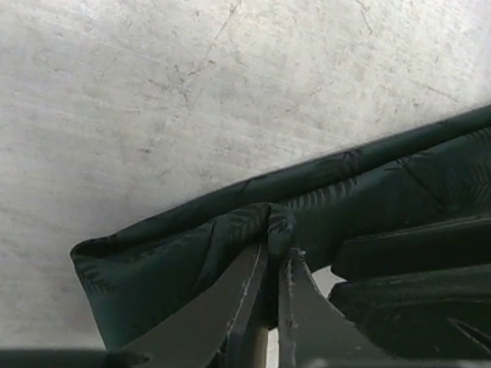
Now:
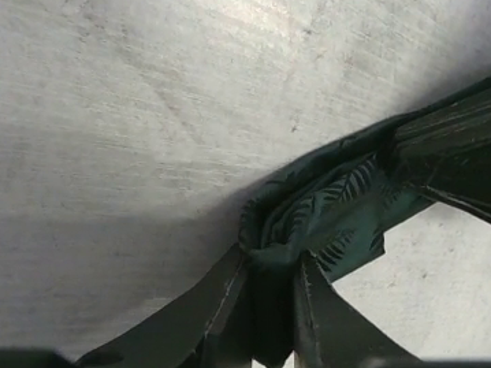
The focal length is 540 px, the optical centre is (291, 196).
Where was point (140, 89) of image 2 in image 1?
out of view
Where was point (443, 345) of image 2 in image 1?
out of view
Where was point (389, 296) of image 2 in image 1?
out of view
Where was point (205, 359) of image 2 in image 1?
on the gripper
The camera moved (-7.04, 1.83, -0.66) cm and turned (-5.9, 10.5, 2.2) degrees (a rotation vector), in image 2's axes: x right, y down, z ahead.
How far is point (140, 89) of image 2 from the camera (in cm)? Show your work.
In image 1: out of view, so can't triangulate
Depth ~ 11.5 cm
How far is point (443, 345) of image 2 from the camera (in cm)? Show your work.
In image 1: out of view, so can't triangulate
Depth ~ 28.7 cm
